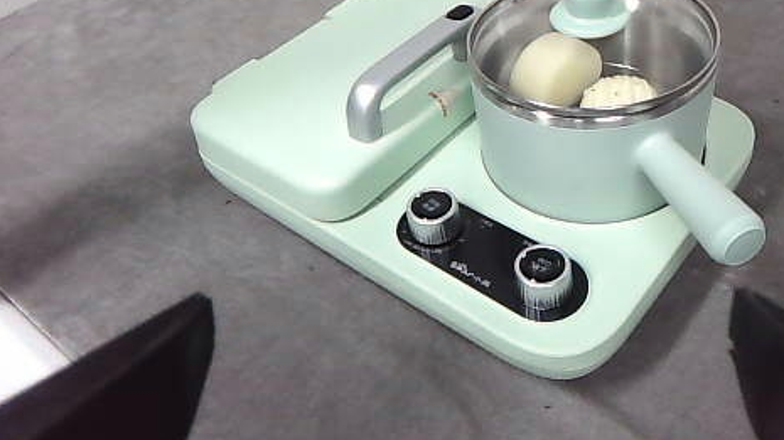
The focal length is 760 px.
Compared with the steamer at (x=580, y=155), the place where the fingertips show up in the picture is lower.
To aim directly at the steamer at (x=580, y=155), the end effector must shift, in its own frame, down.
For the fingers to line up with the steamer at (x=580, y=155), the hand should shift 6.5 cm to the right.
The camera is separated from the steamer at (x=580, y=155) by 44.0 cm.
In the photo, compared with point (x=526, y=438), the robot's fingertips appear higher.
